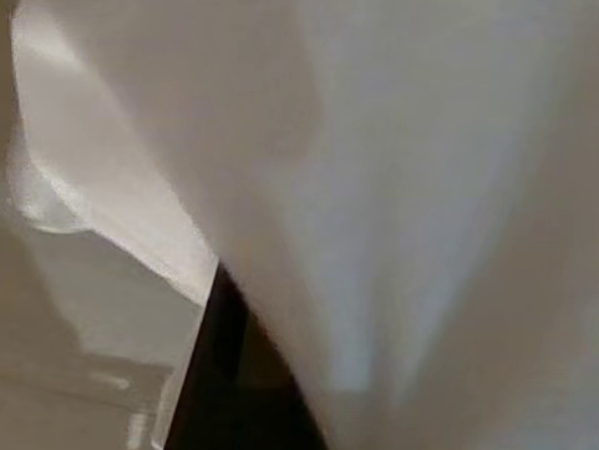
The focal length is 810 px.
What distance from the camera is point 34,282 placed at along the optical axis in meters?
0.831

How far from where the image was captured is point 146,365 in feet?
2.682

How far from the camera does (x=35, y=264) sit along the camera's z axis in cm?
83.5

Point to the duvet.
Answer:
(573, 92)

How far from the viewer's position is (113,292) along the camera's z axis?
2.729 feet

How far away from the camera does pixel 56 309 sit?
0.827 metres
